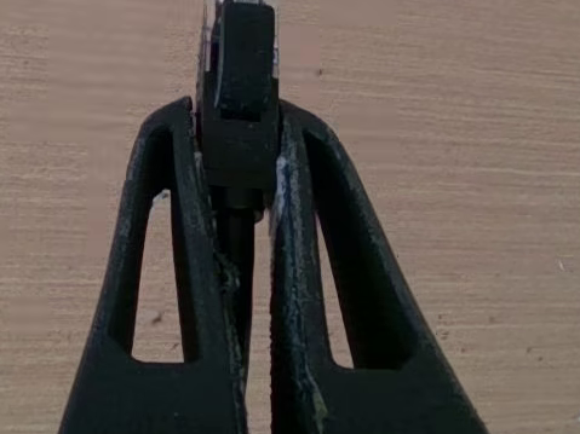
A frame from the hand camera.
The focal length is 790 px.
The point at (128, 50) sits 26.8 cm from the camera.
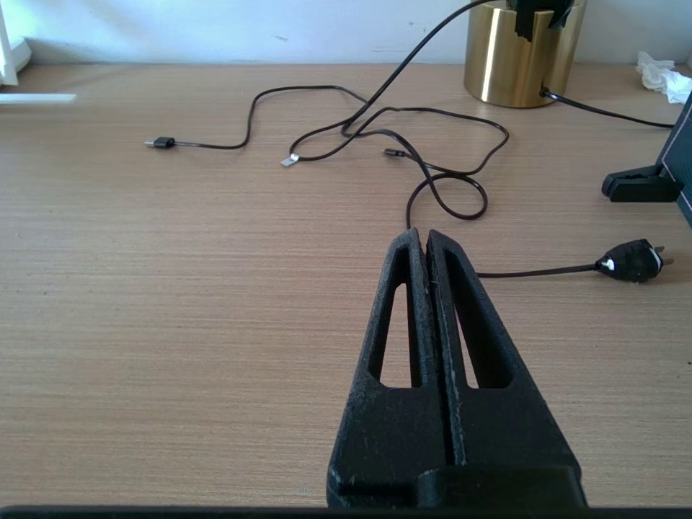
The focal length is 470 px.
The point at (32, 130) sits 53.9 cm from the camera.
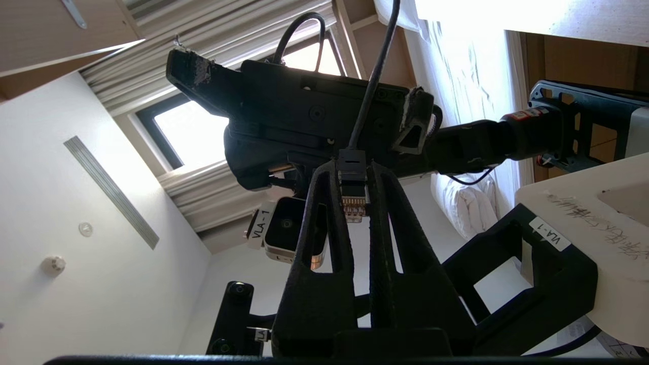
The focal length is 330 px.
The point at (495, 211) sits 183.8 cm from the camera.
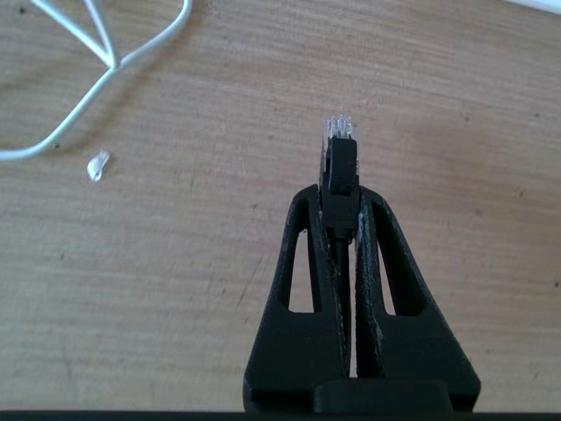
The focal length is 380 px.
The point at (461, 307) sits 15.3 cm from the camera.
